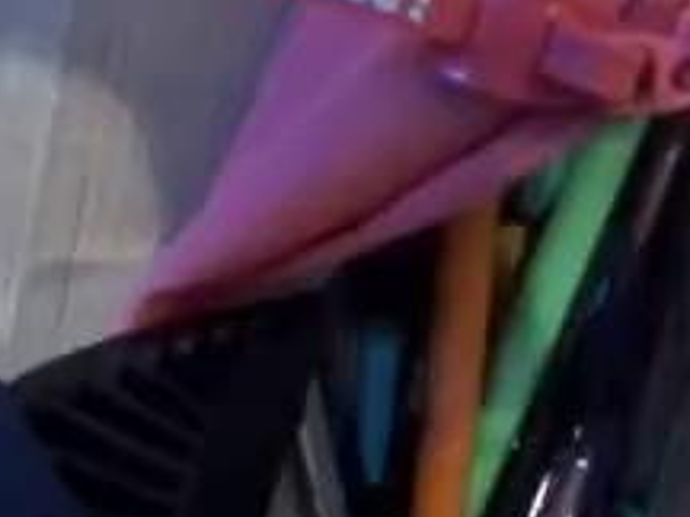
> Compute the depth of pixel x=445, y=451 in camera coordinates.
Depth: 22.2 cm.
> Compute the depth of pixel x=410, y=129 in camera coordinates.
Depth: 19.6 cm.
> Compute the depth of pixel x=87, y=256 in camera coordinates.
Depth: 25.1 cm.
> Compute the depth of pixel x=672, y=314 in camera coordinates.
Depth: 21.7 cm.
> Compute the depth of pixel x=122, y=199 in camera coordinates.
Depth: 24.8 cm.
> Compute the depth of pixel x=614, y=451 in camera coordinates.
Depth: 22.5 cm.
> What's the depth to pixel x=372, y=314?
Estimated at 23.9 cm.
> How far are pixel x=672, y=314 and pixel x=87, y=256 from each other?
I'd say 11.8 cm.
